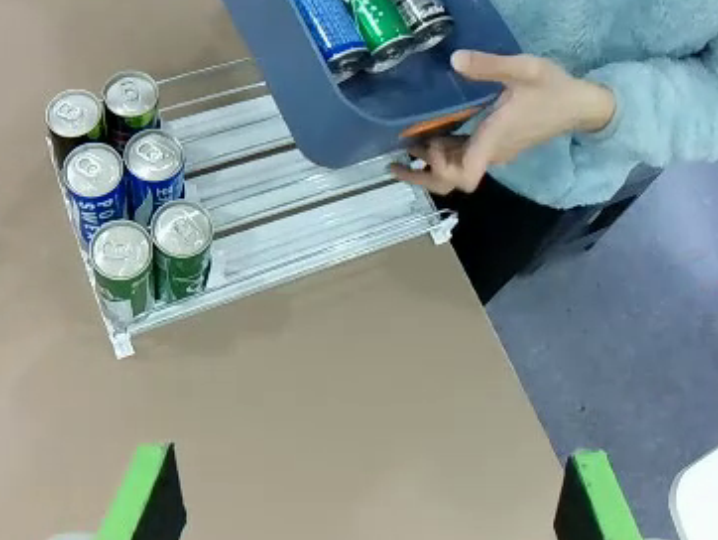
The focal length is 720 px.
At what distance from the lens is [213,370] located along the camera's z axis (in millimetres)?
676

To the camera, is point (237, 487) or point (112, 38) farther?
point (112, 38)

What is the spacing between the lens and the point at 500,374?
747 millimetres

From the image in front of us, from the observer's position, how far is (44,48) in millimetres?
756

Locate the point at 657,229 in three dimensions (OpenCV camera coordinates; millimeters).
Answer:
(901, -122, 2033)

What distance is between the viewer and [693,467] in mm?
771

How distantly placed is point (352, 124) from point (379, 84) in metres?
0.131

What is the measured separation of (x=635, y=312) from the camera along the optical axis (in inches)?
75.10

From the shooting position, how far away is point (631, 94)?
22.39 inches

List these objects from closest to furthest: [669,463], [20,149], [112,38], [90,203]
[90,203] → [20,149] → [112,38] → [669,463]

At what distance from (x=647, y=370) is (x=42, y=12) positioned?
1.706 meters

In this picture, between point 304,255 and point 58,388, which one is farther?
point 304,255

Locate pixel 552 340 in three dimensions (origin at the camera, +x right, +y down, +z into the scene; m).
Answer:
(0.503, 0.183, 1.812)

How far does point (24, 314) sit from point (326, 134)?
0.356m

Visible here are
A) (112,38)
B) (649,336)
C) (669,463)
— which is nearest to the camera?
(112,38)

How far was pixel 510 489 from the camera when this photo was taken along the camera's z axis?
2.311ft

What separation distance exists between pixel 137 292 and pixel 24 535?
0.829 ft

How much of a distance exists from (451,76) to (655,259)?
5.176 feet

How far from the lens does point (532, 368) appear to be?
1.771m

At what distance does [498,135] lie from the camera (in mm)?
546

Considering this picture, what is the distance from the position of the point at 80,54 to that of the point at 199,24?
148 millimetres

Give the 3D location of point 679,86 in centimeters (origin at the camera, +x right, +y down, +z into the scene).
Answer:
(28.1, -16.1, 57.2)

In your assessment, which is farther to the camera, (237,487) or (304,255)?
(304,255)
